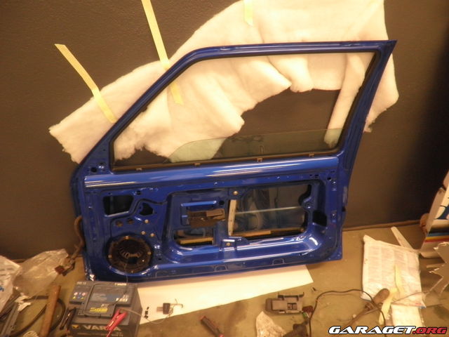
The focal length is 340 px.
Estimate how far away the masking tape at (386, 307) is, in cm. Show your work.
Endpoints: (392, 289), (381, 324)
Real size ~ 16.6 cm
Size in the image = sqrt((392 - 381)**2 + (324 - 289)**2) = 37 px
Distance from the camera = focal length * real size / size in the image = 340 * 16.6 / 37 = 152.5 cm
